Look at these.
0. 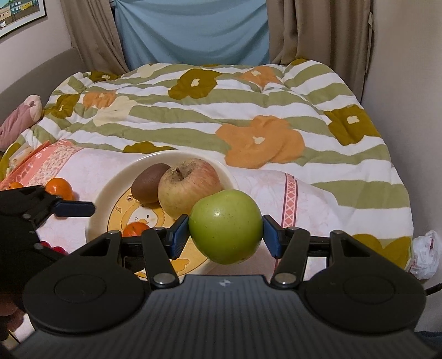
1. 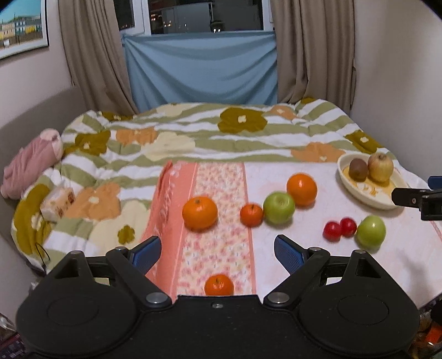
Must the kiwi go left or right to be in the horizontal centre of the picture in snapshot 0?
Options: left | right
right
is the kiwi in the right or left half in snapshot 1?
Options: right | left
right
